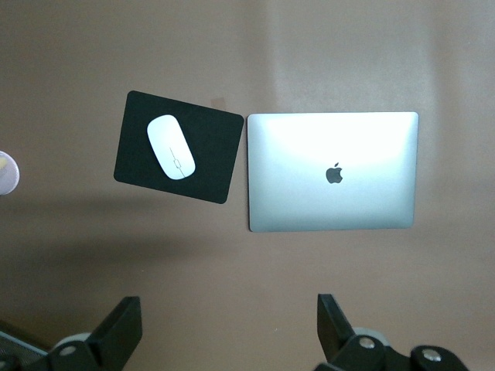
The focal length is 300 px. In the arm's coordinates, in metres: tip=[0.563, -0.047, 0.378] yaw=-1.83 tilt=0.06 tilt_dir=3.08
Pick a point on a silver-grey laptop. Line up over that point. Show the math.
Silver-grey laptop: at (327, 171)
Where the gripper would land: (241, 192)
Error right in the picture ~ 0.154 m
Error up in the picture ~ 0.033 m
Picture right, in the arm's axes = (cos(yaw), sin(yaw)) = (cos(-1.83), sin(-1.83)) = (-0.256, -0.967)
Picture up, in the arm's axes = (-sin(yaw), cos(yaw)) = (0.967, -0.256)
Move = error right * picture right + error up * picture up = 0.154 * (-0.256, -0.967) + 0.033 * (0.967, -0.256) = (-0.008, -0.157) m
New position = tip + move = (0.563, -0.047) + (-0.008, -0.157) = (0.555, -0.204) m
Length of the move = sqrt((-0.008)**2 + (-0.157)**2) = 0.157 m
Lined up to begin with (within 0.02 m)? 0.157 >= 0.02, so no
